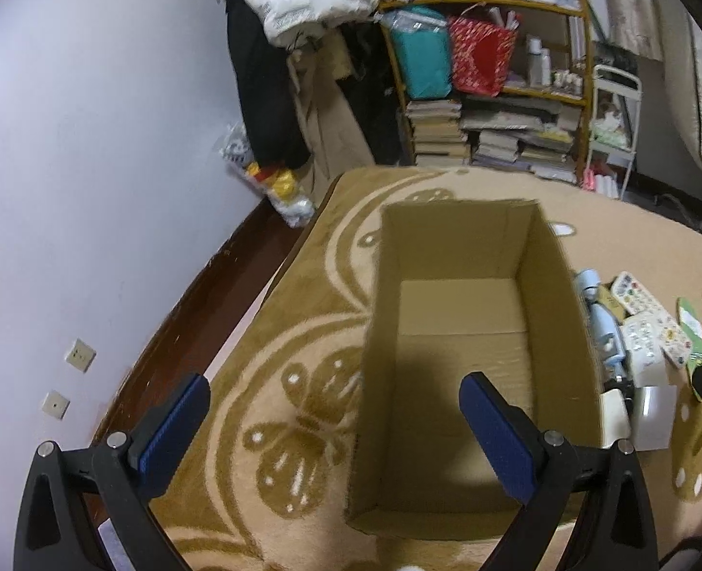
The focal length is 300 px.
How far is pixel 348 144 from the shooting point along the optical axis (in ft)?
3.231

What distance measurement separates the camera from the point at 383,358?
0.217 m

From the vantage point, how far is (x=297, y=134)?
0.899m

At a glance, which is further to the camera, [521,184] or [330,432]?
[521,184]

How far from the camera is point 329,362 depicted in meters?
0.310

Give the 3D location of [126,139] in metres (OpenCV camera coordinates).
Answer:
(-0.667, -0.444, 0.626)

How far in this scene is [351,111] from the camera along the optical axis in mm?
897

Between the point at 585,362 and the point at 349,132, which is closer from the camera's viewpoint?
the point at 585,362

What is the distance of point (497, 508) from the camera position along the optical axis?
0.170 metres

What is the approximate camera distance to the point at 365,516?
0.146 meters

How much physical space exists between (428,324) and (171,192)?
0.929 meters

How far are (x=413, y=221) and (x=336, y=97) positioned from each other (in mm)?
825

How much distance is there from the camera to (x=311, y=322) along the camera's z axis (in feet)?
1.149

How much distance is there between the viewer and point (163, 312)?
2.994 feet

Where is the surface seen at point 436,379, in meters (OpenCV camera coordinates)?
(0.078, 0.085, 0.257)

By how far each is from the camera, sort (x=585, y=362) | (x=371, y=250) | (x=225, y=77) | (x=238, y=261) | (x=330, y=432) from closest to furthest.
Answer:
(x=585, y=362) → (x=330, y=432) → (x=371, y=250) → (x=225, y=77) → (x=238, y=261)

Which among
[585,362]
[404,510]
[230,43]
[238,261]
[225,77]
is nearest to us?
[585,362]

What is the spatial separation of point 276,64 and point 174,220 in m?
0.610

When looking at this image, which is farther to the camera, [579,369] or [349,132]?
[349,132]

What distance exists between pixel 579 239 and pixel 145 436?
0.451 metres

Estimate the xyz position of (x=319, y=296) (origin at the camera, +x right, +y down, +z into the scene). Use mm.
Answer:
(-40, 14, 374)

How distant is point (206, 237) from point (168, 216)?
19.0 cm

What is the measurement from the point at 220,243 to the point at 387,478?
1.079m
